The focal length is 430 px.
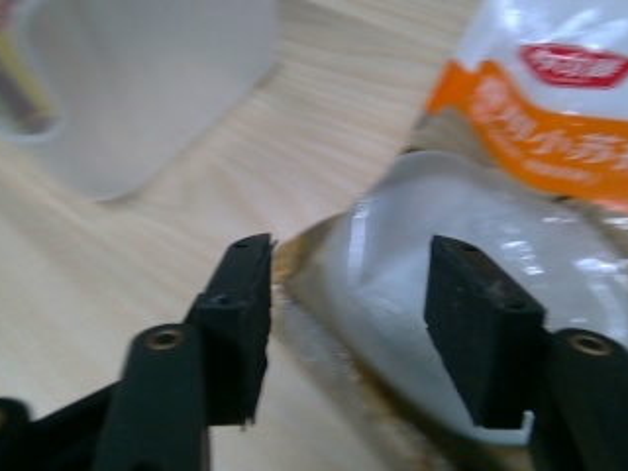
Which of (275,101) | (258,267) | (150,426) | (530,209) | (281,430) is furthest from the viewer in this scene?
(275,101)

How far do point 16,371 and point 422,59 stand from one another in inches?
9.29

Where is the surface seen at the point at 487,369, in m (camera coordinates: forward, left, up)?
(0.072, -0.029, -0.023)

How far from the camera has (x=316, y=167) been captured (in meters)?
0.197

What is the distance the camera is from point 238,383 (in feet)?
0.236

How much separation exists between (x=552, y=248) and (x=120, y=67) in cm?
16.8

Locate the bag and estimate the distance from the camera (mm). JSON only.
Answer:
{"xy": [568, 187], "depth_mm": 171}

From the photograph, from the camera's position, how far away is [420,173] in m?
0.173

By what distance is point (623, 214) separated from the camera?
16.1 centimetres

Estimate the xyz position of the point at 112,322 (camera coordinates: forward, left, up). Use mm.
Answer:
(166, 79, -34)

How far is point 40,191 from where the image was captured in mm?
207

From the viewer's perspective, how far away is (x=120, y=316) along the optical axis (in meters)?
0.167

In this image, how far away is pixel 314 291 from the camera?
151mm

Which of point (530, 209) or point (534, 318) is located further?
point (530, 209)

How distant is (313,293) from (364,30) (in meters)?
0.172

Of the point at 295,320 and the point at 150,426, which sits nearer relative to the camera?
the point at 150,426

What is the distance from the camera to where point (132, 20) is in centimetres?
14.6

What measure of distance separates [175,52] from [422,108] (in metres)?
0.116
